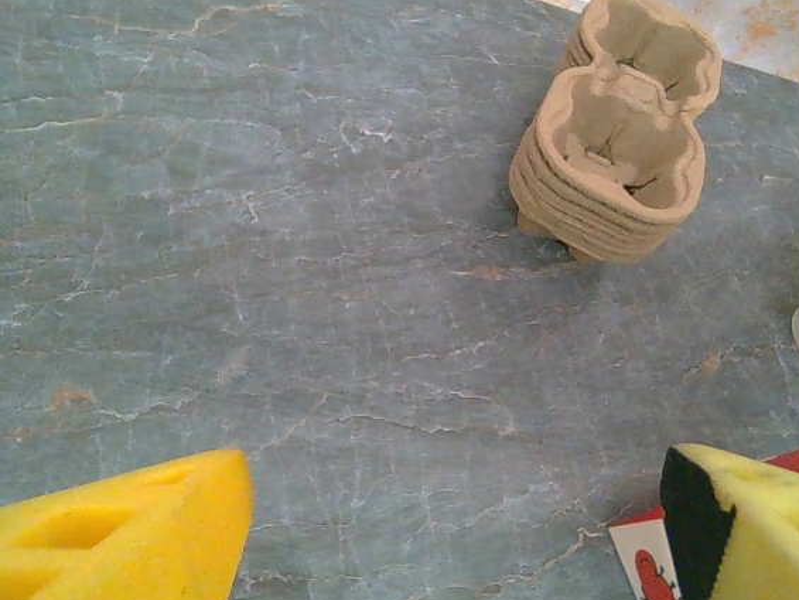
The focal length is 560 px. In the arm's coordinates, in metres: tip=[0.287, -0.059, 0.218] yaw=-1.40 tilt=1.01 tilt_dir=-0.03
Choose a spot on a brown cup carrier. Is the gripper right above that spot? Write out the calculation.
Brown cup carrier: pixel (608, 163)
Going straight down, the gripper lands at: (329, 553)
Offset right in the picture ≈ 0.155 m
Offset up in the picture ≈ 0.234 m
Picture right, in the arm's axes = (cos(yaw), sin(yaw)) = (cos(-1.40), sin(-1.40)) = (0.170, -0.985)
Picture up, in the arm's axes = (-sin(yaw), cos(yaw)) = (0.985, 0.170)
Move = offset right · picture right + offset up · picture up = 0.155 · (0.170, -0.985) + 0.234 · (0.985, 0.170) = (0.257, -0.113) m
Goal = tip + move = (0.287, -0.059) + (0.257, -0.113) = (0.544, -0.172) m
Length of the move = √(0.257² + (-0.113)²) = 0.281 m
Lined up (within 0.02 m)? 0.281 ≥ 0.02, so no
